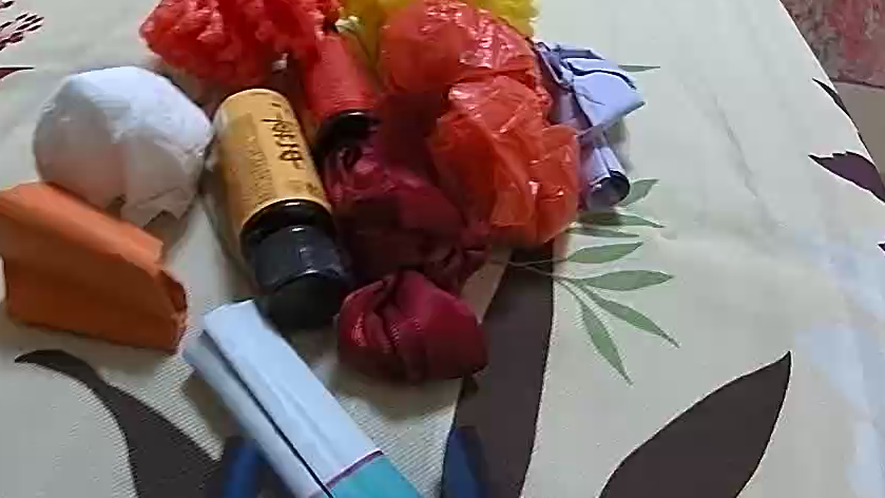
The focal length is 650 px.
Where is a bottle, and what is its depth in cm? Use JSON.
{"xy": [272, 184], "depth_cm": 14.5}
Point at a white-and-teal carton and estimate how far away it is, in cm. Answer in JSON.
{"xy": [341, 484], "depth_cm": 11.4}
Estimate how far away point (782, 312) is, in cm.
14.9
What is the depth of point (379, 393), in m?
0.136
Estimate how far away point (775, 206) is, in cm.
17.5
